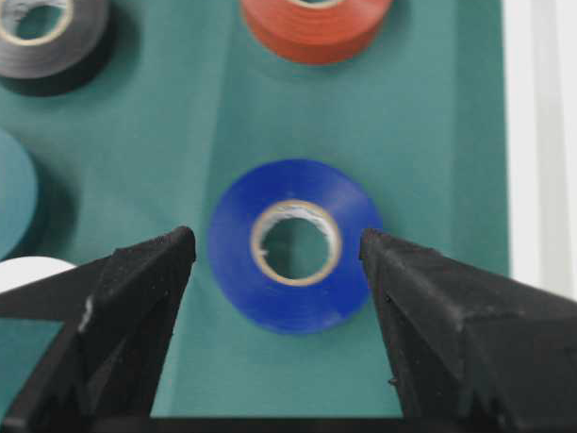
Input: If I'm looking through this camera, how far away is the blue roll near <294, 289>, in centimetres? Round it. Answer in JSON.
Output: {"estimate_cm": 25}
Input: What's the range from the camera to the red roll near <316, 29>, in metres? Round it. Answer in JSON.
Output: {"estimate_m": 0.29}
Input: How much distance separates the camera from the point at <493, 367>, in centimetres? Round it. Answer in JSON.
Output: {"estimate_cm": 8}
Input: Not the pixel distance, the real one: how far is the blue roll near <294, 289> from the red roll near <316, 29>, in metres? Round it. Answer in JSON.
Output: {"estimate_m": 0.12}
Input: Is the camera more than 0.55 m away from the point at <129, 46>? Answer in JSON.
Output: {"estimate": false}
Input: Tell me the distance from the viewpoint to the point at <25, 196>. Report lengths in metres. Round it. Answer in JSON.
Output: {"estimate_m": 0.26}
